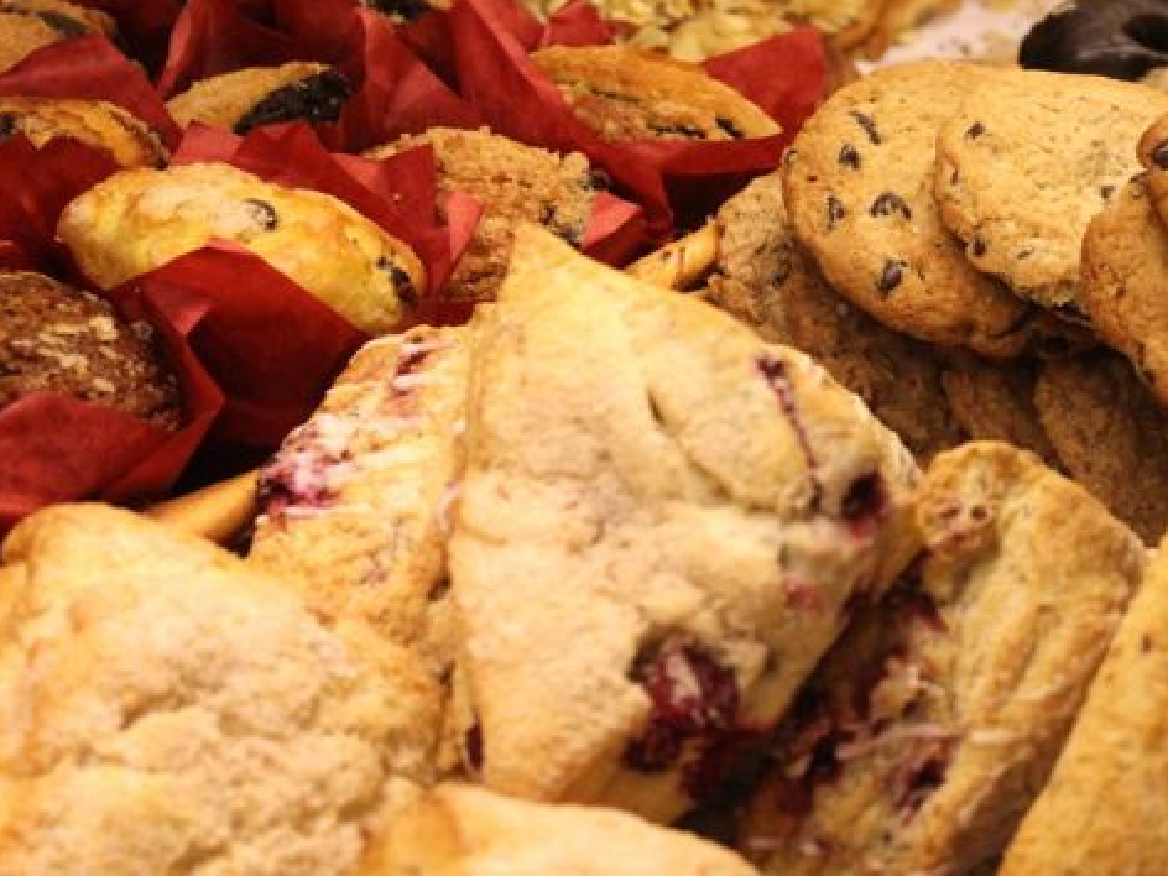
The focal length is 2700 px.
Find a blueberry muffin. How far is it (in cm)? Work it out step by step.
Location: (248, 221)
Endpoints: (70, 204), (424, 270)
Size in the image = √((424 - 70)² + (270 - 204)²) = 360 px
Actual size ≈ 8.8 cm
Depth = focal length · actual size / size in the image = 2700 · 8.8 / 360 = 66.0 cm
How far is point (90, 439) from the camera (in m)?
0.611
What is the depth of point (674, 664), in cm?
51.9
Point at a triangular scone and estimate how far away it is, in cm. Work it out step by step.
Location: (649, 535)
Endpoints: (629, 807), (674, 293)
Size in the image = √((674 - 629)² + (807 - 293)²) = 516 px
Actual size ≈ 10.1 cm
Depth = focal length · actual size / size in the image = 2700 · 10.1 / 516 = 52.8 cm
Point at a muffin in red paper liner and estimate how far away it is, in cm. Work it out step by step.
Location: (253, 293)
Endpoints: (120, 303), (466, 199)
Size in the image = √((466 - 120)² + (303 - 199)²) = 361 px
Actual size ≈ 8.8 cm
Depth = focal length · actual size / size in the image = 2700 · 8.8 / 361 = 65.8 cm
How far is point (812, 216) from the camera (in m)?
0.668
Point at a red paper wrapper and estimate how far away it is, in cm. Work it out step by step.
Location: (627, 164)
Endpoints: (454, 50), (785, 144)
Size in the image = √((785 - 454)² + (144 - 50)²) = 344 px
Actual size ≈ 9.9 cm
Depth = focal length · actual size / size in the image = 2700 · 9.9 / 344 = 77.7 cm
